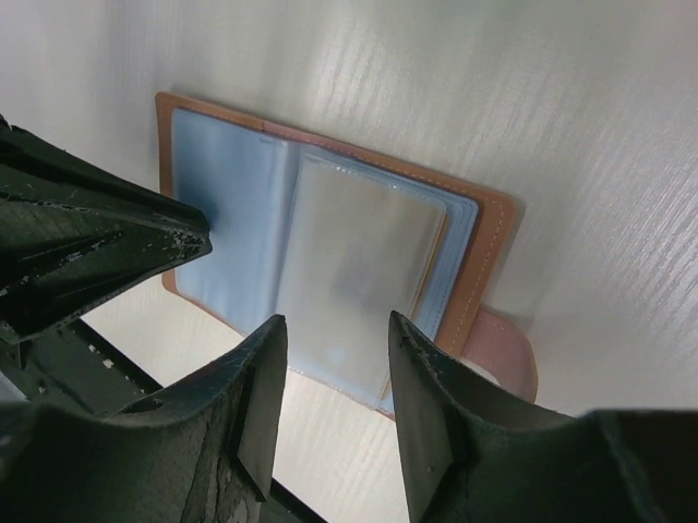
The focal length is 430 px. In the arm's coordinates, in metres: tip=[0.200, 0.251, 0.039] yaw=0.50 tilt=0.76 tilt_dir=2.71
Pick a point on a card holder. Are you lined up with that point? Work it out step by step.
Card holder: at (335, 234)
Spot straight below the gripper: (368, 301)
Gap right in the image ~ -0.015 m
Gap up in the image ~ 0.025 m
Image right, in the arm's axes = (cos(yaw), sin(yaw)) = (cos(0.50), sin(0.50)) = (0.878, 0.479)
Image up, in the arm's axes = (-sin(yaw), cos(yaw)) = (-0.479, 0.878)
Move = gap right * image right + gap up * image up = -0.015 * (0.878, 0.479) + 0.025 * (-0.479, 0.878) = (-0.025, 0.015) m
New position = tip + move = (0.200, 0.251) + (-0.025, 0.015) = (0.175, 0.266) m
Length of the move = sqrt((-0.025)**2 + 0.015**2) = 0.029 m
Lined up (within 0.02 m)? 0.029 >= 0.02, so no
